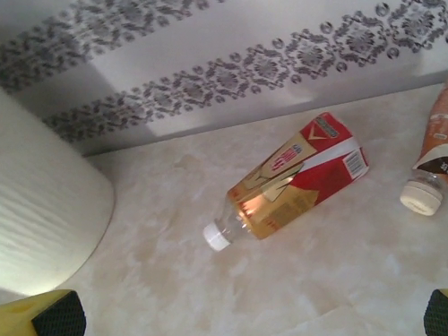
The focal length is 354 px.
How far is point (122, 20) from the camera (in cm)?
43.5
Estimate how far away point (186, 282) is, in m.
0.41
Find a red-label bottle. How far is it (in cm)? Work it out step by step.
Location: (290, 184)
Edge pixels: (204, 235), (352, 137)
Size in pixels = √((352 − 204)² + (235 − 137)²) = 178 px
True size ≈ 18.0 cm
Depth = focal length × true size / size in pixels = 354 × 18.0 / 178 = 35.8 cm
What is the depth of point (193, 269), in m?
0.41
